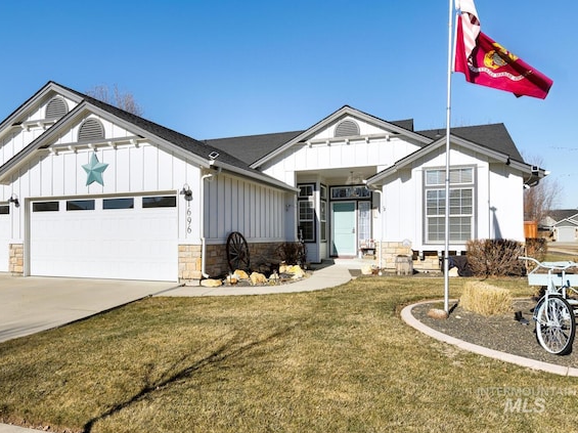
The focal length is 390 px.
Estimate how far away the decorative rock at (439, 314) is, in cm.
589.8
